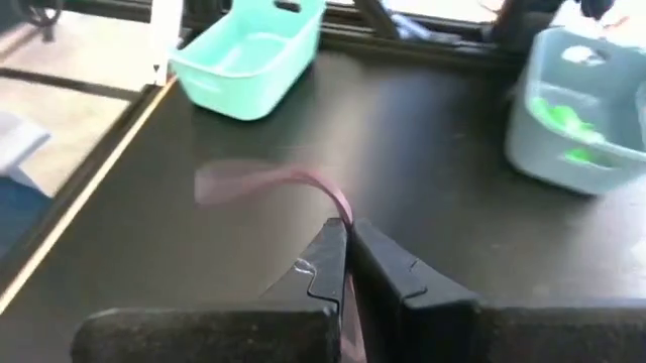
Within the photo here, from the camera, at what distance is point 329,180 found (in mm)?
260

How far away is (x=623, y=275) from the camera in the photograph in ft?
0.726

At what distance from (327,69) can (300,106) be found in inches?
2.58

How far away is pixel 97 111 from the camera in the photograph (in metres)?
0.300

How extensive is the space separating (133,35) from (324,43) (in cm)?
21.9

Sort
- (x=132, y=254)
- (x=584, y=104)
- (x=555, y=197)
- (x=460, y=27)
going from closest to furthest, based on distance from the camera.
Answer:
(x=132, y=254), (x=555, y=197), (x=584, y=104), (x=460, y=27)

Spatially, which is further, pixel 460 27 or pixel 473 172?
pixel 460 27

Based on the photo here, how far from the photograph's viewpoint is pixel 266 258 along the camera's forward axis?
0.724 feet

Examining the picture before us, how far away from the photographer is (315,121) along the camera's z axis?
0.990 feet

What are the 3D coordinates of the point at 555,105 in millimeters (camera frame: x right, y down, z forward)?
(227, -75, 319)

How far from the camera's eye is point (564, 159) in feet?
0.769

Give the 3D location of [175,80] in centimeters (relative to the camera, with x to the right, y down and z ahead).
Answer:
(-14.8, -10.2, 33.1)

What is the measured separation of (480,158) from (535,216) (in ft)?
0.203

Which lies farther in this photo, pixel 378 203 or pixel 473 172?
pixel 473 172

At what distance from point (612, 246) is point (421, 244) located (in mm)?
139

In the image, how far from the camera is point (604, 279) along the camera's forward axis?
0.219 m

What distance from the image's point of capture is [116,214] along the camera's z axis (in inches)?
9.35
